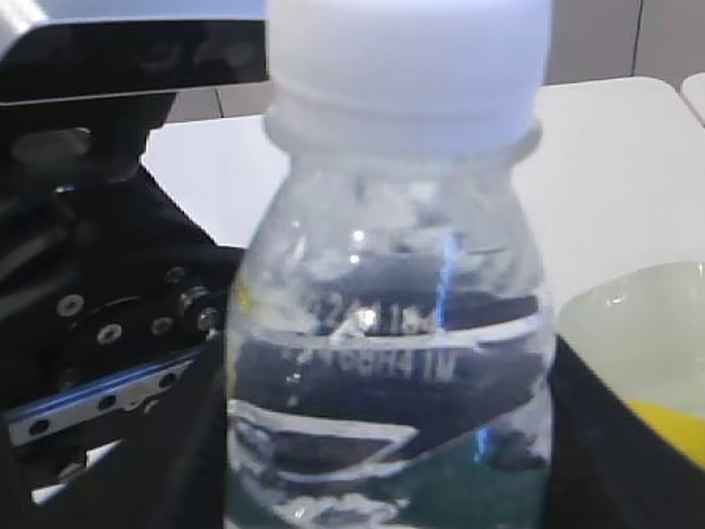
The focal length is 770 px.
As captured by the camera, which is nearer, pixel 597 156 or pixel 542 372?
pixel 542 372

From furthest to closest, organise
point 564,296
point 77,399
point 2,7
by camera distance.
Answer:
point 564,296, point 77,399, point 2,7

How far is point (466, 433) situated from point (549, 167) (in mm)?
605

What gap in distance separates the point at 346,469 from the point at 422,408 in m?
0.011

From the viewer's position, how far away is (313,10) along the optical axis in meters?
0.084

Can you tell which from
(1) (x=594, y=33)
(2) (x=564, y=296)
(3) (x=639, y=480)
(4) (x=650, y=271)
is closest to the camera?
(3) (x=639, y=480)

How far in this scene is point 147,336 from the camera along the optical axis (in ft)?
0.677

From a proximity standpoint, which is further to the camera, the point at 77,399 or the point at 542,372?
the point at 77,399

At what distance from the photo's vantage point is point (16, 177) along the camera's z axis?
0.197 metres

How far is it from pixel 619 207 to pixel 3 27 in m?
0.538

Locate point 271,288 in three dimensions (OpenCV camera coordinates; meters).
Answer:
(-0.009, 0.003, 0.090)

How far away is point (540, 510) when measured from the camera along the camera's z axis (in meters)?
0.098

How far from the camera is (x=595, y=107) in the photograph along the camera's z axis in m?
0.724

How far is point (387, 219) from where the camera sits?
3.43 inches

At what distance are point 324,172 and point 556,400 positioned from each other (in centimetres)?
3.9

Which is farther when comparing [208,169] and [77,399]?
[208,169]

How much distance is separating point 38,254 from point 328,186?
12.7cm

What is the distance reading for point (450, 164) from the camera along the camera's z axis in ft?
0.284

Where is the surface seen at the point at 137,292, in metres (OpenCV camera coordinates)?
(-0.055, 0.007, 0.203)

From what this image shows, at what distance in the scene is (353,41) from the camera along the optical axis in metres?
0.083

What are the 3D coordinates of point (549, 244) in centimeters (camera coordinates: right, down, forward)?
(15.2, -1.5, 58.8)

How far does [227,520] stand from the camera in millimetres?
95
